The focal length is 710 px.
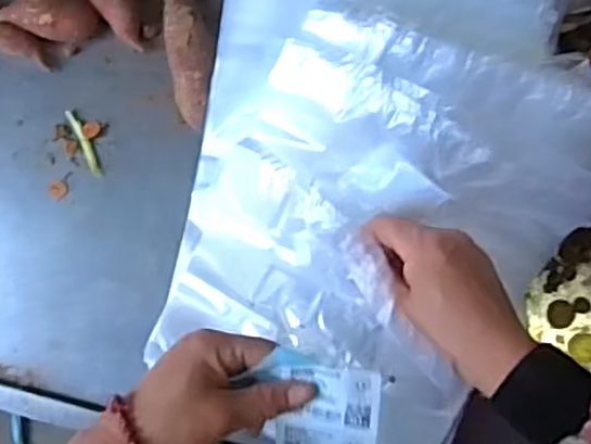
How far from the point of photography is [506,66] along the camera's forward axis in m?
0.49

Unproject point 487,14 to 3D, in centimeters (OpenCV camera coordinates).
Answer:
(13.2, -14.6, 50.9)

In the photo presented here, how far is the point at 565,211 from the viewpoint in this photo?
1.487 ft

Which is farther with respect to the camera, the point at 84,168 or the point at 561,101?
the point at 84,168

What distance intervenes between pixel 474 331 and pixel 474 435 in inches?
7.68

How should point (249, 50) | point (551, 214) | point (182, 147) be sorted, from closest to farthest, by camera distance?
point (551, 214)
point (249, 50)
point (182, 147)

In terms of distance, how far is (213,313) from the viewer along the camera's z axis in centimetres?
55.9

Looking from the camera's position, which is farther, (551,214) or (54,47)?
(54,47)

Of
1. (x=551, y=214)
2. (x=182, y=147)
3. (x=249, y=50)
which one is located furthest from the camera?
(x=182, y=147)

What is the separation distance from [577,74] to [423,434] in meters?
0.28

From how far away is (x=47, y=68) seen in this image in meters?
0.57

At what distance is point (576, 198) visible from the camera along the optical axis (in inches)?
17.45

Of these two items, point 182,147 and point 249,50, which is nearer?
point 249,50

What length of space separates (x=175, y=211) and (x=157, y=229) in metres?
0.02

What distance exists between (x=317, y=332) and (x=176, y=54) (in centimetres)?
24.5

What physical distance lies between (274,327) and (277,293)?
2.6 cm

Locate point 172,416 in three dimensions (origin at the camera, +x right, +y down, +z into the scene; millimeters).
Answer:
(-71, 109, 407)

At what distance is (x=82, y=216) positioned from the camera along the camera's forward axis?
570 millimetres

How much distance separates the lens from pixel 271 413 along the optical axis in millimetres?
434

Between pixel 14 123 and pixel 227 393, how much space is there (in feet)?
1.00

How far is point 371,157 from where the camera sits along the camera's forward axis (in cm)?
49.4

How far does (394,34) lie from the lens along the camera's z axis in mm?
474

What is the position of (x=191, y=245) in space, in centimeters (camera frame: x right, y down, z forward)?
(-8.5, 1.9, 56.8)
